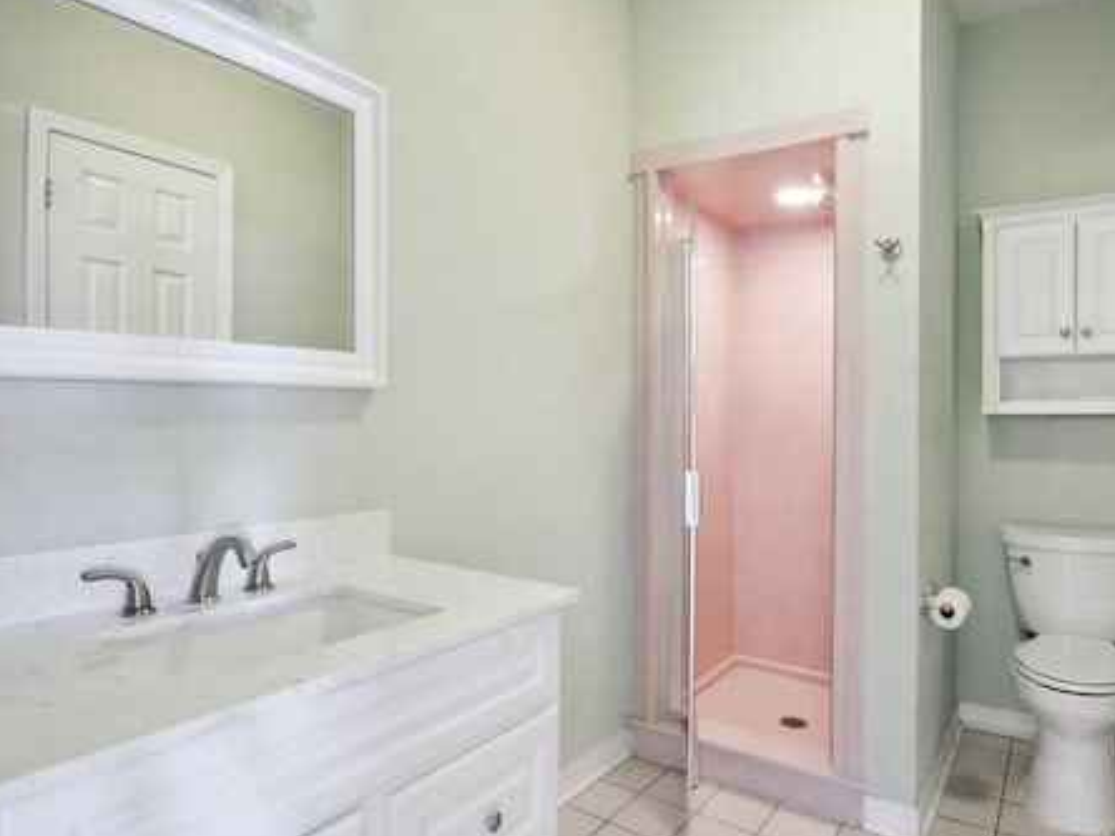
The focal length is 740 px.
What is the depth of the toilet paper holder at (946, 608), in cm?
211.1
